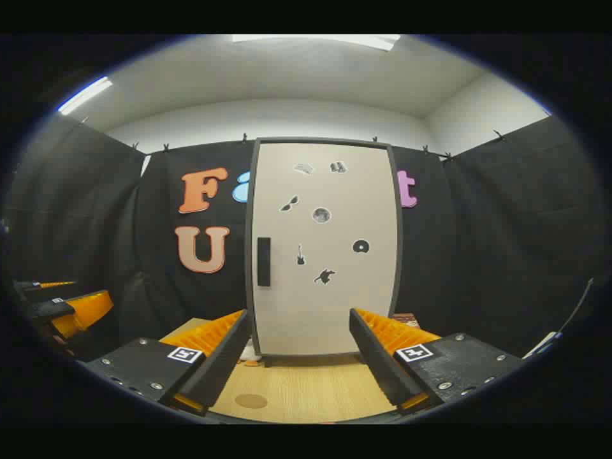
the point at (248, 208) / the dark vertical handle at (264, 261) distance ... 15.7 cm.
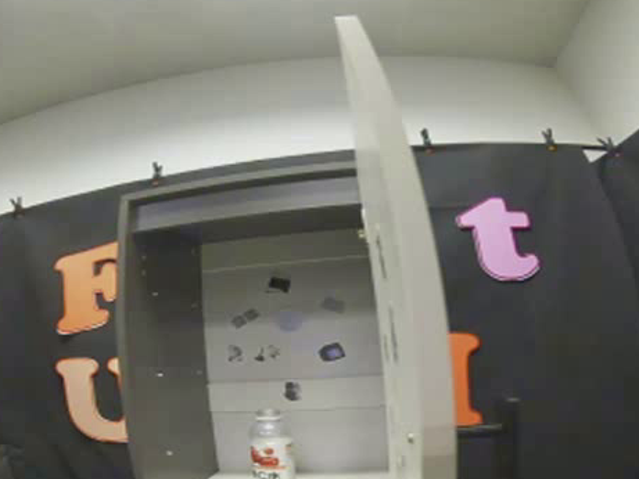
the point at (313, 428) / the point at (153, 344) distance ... 42.7 cm.
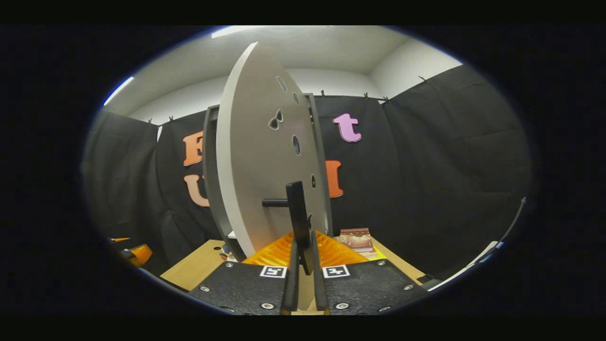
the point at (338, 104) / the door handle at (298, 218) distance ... 112.7 cm.
